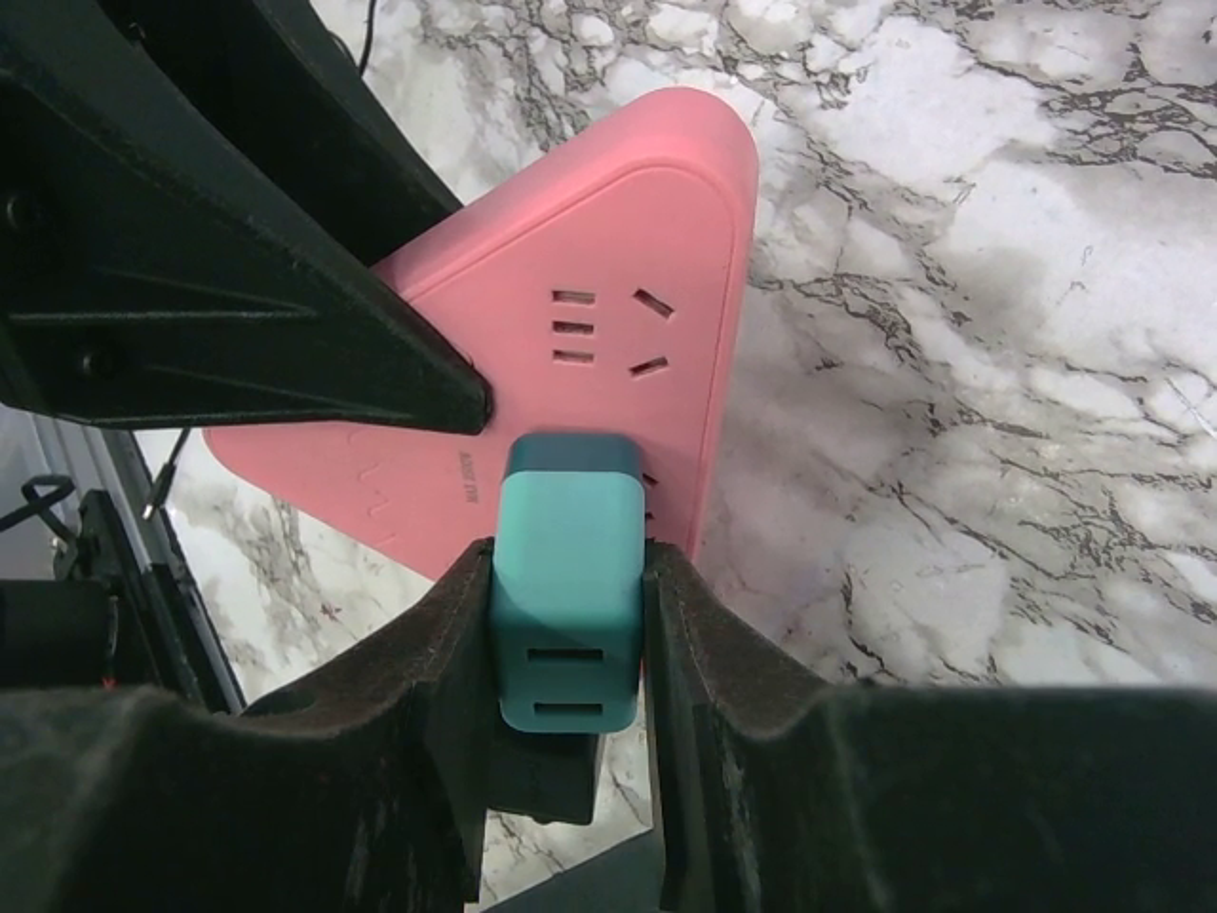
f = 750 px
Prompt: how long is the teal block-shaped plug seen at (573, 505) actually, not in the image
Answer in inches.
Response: 2.2 inches

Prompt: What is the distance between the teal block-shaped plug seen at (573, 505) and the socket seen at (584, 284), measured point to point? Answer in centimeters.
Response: 3.8 centimeters

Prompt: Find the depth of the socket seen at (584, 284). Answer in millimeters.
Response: 128 millimeters

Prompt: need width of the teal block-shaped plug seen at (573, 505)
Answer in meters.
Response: 0.024 meters

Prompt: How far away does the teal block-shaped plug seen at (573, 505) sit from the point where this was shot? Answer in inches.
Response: 5.2 inches

